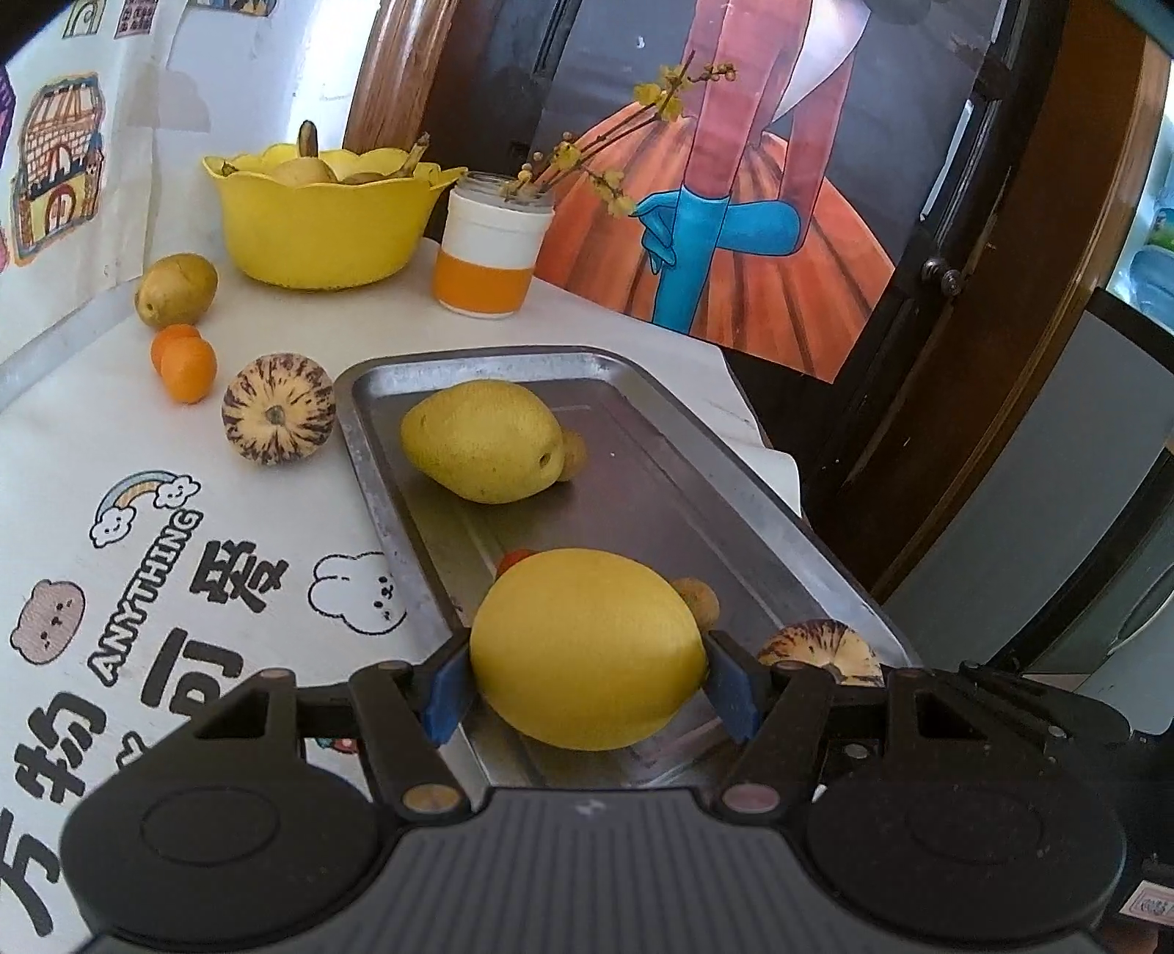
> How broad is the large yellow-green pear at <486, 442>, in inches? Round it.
3 in
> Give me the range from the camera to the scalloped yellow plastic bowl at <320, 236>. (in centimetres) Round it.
30 cm
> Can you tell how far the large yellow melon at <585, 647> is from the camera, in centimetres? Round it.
12 cm
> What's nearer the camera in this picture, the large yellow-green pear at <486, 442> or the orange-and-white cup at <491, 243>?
the large yellow-green pear
